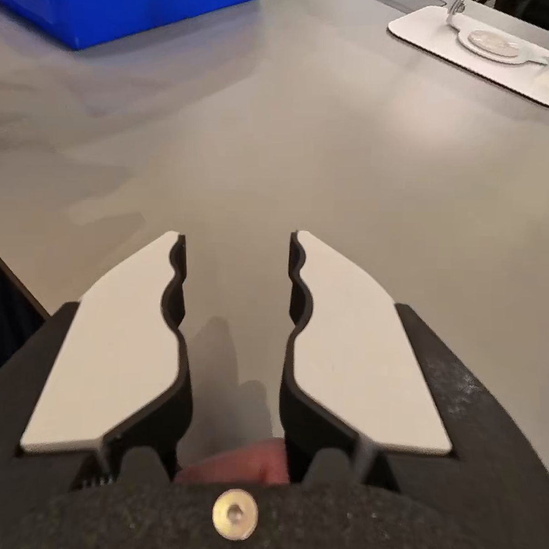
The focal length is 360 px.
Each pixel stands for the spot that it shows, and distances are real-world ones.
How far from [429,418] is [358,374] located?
0.046 feet

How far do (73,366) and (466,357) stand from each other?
0.626ft

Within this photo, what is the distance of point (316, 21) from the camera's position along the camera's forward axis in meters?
0.431

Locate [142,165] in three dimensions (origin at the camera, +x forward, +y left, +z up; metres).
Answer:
(0.230, 0.089, 0.073)

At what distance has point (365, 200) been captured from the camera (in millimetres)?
258

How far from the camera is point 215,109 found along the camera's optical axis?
11.22 inches

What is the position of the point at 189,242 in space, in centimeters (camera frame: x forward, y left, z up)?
(20.4, 5.0, 1.9)

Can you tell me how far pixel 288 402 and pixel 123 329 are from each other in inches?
1.58

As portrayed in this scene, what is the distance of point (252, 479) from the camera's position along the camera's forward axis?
14.5 cm

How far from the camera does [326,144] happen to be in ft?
0.943

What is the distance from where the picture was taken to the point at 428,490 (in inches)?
2.34

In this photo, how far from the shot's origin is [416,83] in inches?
15.03

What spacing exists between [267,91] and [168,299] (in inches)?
11.04

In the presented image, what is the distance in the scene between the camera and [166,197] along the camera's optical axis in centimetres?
21.9

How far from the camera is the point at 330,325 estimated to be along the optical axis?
0.088 meters

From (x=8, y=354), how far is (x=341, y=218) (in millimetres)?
282

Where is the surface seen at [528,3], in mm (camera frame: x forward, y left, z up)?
(1420, -929, 1013)
